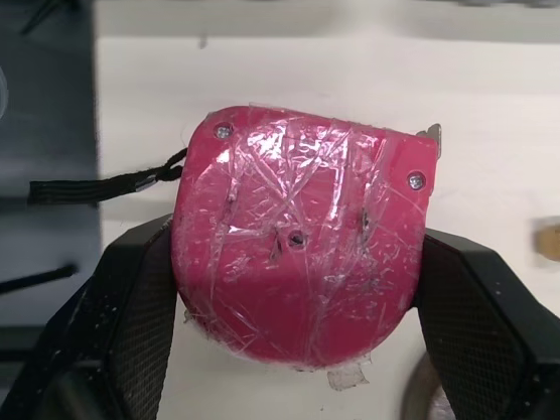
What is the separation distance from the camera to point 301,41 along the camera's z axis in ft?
0.416

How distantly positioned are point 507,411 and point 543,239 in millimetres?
99

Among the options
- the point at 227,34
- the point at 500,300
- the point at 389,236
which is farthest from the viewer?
the point at 227,34

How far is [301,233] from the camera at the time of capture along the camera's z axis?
0.278ft

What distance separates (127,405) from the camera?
0.198 ft

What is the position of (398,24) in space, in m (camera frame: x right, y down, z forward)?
(0.039, -0.062, 0.132)

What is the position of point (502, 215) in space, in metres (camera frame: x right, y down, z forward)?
(0.077, 0.002, 0.138)

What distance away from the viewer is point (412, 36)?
0.436ft

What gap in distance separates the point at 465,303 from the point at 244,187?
4.9 cm

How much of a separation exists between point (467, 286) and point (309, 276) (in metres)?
0.030

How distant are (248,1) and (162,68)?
3.5 cm

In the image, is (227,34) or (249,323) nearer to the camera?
(249,323)

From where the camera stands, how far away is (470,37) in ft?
0.448

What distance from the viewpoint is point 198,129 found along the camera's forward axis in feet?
0.290

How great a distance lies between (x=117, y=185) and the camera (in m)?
0.116

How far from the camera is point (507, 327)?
2.47 inches

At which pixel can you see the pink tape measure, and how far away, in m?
(299, 258), 0.084 m

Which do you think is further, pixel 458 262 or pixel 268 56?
pixel 268 56
